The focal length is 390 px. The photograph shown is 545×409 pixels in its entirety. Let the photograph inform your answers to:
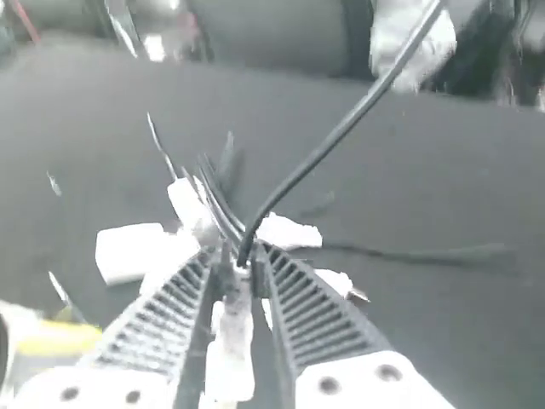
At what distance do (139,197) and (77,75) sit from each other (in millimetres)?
287

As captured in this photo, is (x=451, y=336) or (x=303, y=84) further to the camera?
(x=303, y=84)

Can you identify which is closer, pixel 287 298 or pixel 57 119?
pixel 287 298

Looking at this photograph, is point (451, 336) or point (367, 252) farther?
point (367, 252)

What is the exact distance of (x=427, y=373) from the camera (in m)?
0.223

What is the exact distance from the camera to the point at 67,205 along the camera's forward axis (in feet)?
1.165

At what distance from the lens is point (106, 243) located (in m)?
0.293

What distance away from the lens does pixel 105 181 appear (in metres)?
0.374

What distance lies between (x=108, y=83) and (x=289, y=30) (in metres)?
0.262

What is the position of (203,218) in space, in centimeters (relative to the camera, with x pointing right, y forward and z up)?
(-5.0, 30.4, -1.5)

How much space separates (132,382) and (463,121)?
399 mm

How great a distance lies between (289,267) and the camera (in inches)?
4.48

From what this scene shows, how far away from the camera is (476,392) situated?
8.40 inches

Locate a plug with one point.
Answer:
(228, 342)

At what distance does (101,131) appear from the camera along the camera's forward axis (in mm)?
436

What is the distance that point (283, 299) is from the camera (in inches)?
4.03

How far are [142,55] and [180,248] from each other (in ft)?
1.304

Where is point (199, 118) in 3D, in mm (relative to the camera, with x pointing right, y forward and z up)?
(-78, 440, 93)
